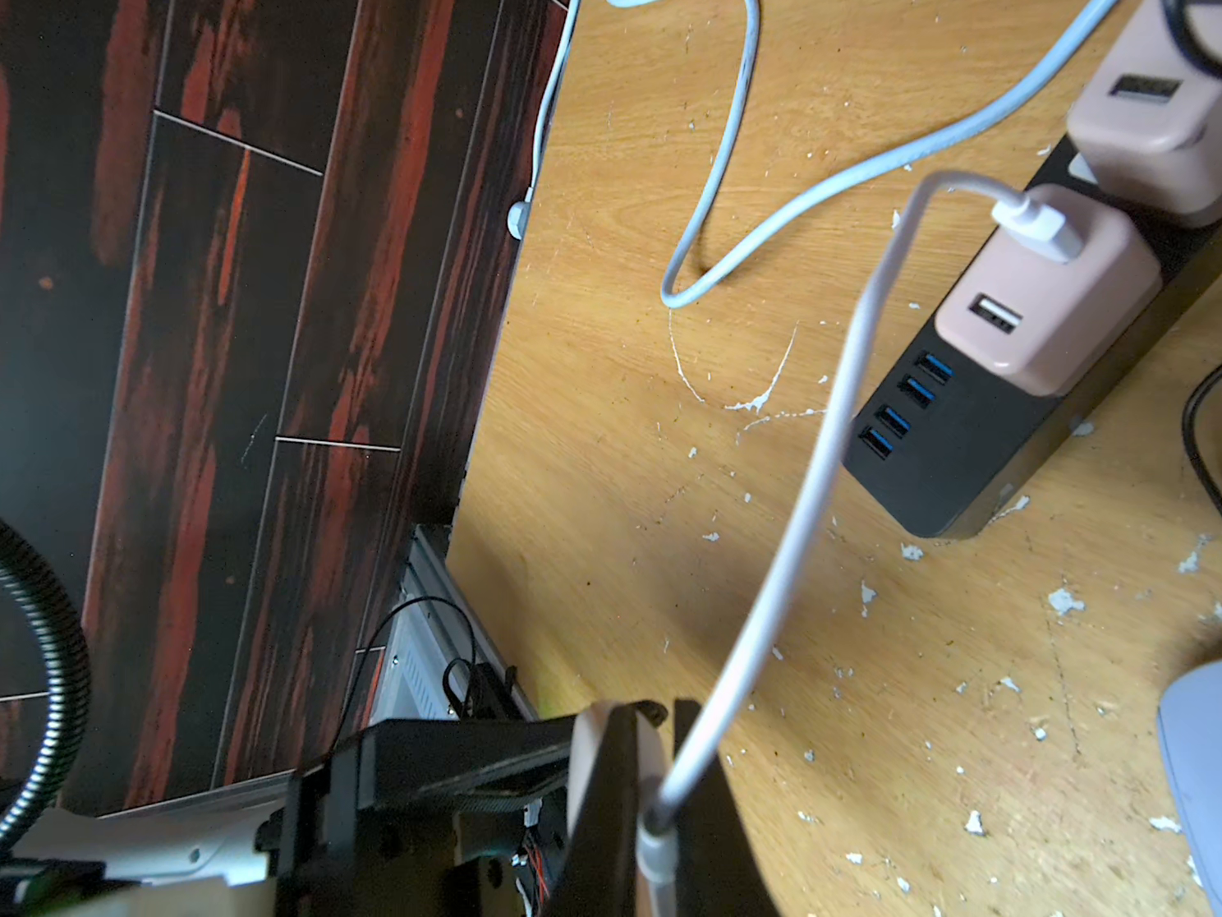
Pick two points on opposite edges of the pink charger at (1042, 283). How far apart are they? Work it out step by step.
True span ≈ 4.3 cm
Edges: (988, 240), (1113, 340)
Span in the image = √((1113 - 988)² + (340 - 240)²) = 160 px
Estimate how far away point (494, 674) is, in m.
0.44
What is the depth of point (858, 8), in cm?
26.4
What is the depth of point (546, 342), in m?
0.45
